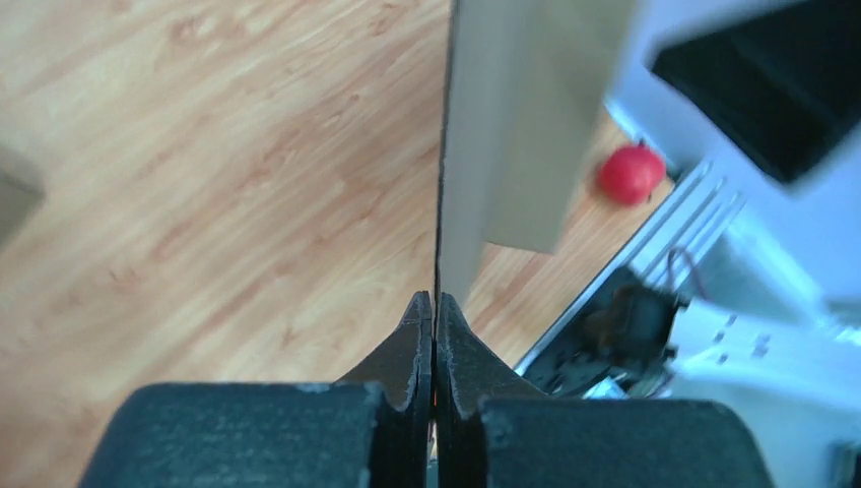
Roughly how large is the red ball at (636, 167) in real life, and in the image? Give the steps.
Physical size: about 7.4 cm
Edges: (611, 198), (650, 150)
Apparent size = sqrt((650 - 611)^2 + (198 - 150)^2) = 62 px
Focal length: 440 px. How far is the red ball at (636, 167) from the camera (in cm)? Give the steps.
Distance = focal length * physical size / apparent size = 440 * 7.4 / 62 = 52.5 cm
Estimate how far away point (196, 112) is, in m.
0.50
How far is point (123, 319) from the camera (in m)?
0.44
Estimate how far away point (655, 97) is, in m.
0.62
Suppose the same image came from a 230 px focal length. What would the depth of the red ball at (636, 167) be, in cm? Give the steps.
Distance = focal length * physical size / apparent size = 230 * 7.4 / 62 = 27.5 cm
